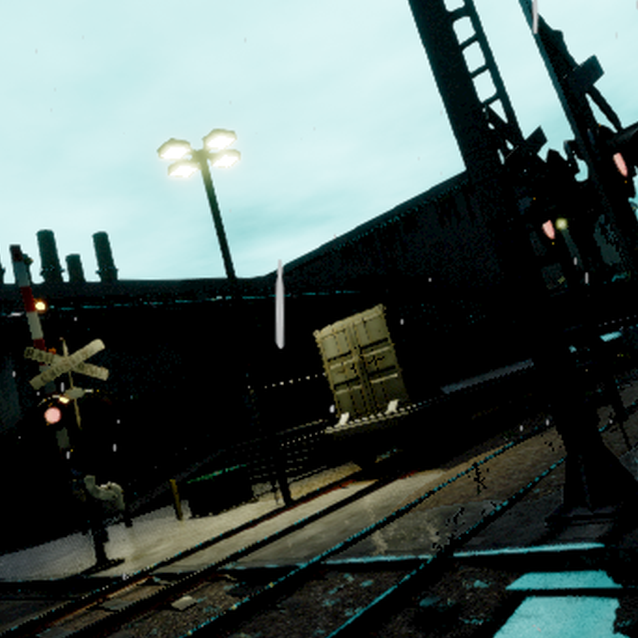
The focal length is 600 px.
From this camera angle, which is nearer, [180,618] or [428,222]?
[180,618]

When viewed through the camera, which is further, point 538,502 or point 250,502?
point 250,502

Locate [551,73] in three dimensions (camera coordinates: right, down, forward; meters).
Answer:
(2.29, -2.43, 5.68)

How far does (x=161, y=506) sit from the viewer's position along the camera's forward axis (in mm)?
25112

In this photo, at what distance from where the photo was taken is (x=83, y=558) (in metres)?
16.2

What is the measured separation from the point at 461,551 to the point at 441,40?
21.3 ft

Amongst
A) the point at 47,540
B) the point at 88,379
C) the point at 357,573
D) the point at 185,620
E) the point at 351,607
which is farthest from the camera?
the point at 88,379

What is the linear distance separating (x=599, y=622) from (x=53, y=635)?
8.02 m

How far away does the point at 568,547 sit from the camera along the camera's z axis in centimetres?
614

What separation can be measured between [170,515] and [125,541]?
396cm

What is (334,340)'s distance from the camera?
651 inches

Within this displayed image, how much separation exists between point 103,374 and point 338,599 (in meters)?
9.40

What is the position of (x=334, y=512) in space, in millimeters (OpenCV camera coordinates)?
(327, 3811, 12208)

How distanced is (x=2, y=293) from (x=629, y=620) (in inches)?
1029

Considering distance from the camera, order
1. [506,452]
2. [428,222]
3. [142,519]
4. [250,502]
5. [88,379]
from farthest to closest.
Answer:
[428,222] > [88,379] > [142,519] > [250,502] > [506,452]

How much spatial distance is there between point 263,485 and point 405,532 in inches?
546

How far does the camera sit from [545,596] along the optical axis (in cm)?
588

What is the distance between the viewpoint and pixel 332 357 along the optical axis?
655 inches

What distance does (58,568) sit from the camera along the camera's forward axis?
15752mm

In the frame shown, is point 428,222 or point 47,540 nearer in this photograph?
point 47,540

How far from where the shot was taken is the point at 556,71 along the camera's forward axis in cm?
571

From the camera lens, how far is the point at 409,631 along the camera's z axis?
18.7ft

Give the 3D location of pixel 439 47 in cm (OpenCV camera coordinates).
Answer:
(164, -370, 784)
